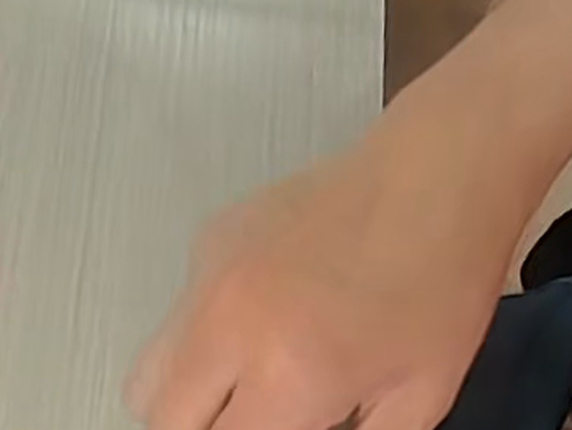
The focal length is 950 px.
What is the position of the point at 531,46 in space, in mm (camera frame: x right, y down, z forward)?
(71, -49, 285)

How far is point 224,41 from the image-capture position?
36.7 cm

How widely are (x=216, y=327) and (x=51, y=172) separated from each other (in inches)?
5.03

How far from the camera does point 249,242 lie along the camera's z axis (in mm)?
253

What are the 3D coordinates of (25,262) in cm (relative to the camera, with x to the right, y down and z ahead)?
(-9.2, 1.7, 32.6)

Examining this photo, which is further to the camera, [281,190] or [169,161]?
[169,161]

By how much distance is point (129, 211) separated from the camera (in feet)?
1.104

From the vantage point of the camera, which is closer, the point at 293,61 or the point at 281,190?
the point at 281,190

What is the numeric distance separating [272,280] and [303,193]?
0.031 m

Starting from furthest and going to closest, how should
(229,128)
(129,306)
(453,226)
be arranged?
(229,128), (129,306), (453,226)

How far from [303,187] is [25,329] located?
118 mm

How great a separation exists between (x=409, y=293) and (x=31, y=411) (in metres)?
0.140

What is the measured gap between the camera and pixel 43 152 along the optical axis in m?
0.346

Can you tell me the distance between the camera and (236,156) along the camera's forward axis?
0.347m

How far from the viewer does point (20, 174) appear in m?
0.340

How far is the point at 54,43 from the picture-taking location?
1.201ft

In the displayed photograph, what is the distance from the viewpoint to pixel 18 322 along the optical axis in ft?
1.042

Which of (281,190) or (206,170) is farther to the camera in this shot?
(206,170)

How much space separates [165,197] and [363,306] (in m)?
0.121

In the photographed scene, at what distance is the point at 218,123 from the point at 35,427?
128mm

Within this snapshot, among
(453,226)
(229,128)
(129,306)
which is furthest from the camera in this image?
(229,128)

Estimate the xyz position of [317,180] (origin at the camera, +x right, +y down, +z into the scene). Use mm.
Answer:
(9, -9, 262)

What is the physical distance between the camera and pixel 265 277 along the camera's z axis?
24.2cm
